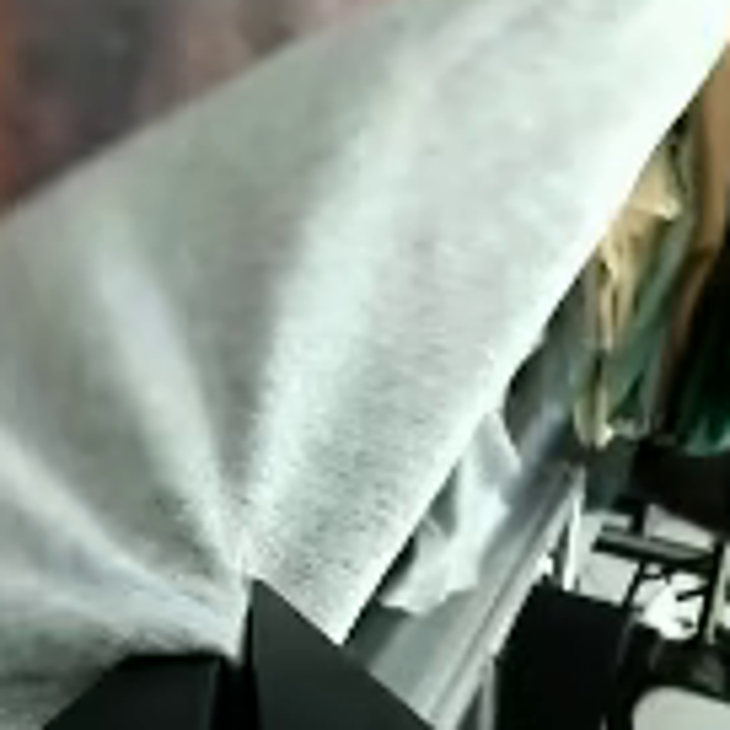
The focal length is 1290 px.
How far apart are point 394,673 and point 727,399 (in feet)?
1.46

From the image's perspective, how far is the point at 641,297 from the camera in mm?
1010

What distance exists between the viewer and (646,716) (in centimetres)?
81.7

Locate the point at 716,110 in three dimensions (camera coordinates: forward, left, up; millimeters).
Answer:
(904, -234, 171)

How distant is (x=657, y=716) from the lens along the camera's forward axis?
0.81 m

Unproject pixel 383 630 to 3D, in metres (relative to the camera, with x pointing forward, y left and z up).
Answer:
(0.660, -0.010, -0.136)

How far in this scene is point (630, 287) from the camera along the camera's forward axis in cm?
100.9

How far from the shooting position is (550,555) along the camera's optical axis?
37.20 inches

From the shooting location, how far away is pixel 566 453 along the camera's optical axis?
103.0 centimetres

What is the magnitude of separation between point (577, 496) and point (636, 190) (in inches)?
9.23

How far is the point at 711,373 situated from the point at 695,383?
0.01m

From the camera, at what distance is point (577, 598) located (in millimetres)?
874

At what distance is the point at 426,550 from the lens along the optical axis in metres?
0.66

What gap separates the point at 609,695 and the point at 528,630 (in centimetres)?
6.5

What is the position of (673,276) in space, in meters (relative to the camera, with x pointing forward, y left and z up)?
(0.983, -0.226, 0.065)

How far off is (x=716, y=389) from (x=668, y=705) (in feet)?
0.95

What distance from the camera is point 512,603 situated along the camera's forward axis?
853 mm
